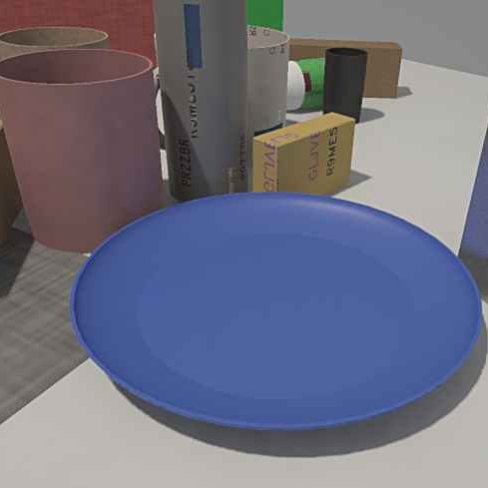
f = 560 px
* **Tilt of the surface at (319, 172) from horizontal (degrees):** 90
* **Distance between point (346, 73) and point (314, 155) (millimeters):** 167
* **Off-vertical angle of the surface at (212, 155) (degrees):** 0
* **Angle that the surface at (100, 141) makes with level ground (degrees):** 90
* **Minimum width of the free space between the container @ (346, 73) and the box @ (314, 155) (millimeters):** 120
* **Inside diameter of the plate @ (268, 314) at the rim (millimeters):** 185
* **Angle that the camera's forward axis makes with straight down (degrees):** 60
